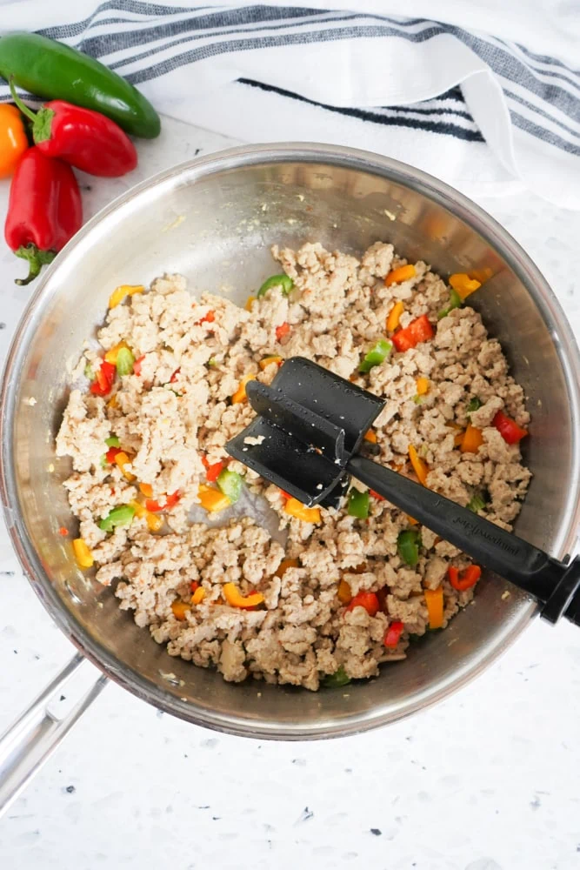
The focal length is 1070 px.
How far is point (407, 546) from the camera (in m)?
0.551
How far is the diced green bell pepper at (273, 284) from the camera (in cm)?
58.7
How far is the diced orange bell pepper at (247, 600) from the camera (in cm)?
55.0
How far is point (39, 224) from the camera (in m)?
0.576
